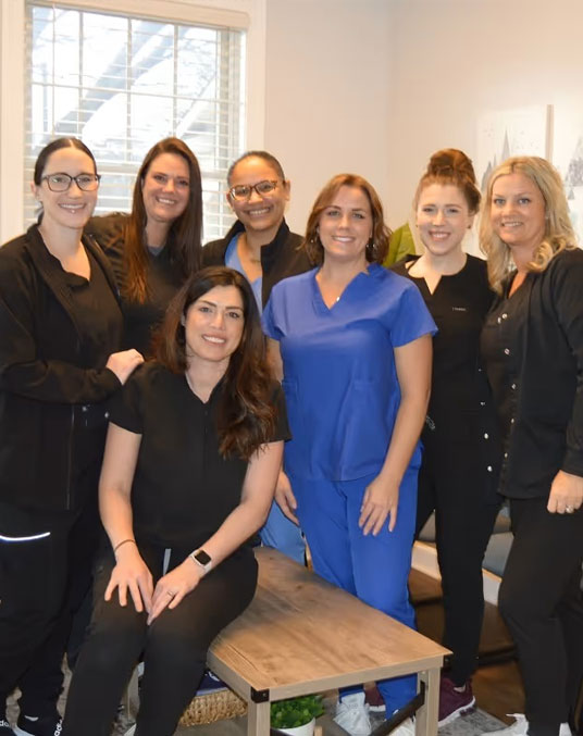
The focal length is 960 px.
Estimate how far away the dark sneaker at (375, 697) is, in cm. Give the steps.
Edges: (370, 686), (380, 712)
Physical size across the line of sight ≈ 8.2 cm
Size in pixels = √((380 - 370)² + (712 - 686)²) = 28 px
Distance = focal length × physical size / size in pixels = 960 × 8.2 / 28 = 281.1 cm
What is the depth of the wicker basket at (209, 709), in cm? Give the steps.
Edges: (180, 720), (246, 705)
Physical size across the line of sight ≈ 17.7 cm
Size in pixels = √((246 - 180)² + (720 - 705)²) = 68 px
Distance = focal length × physical size / size in pixels = 960 × 17.7 / 68 = 249.9 cm
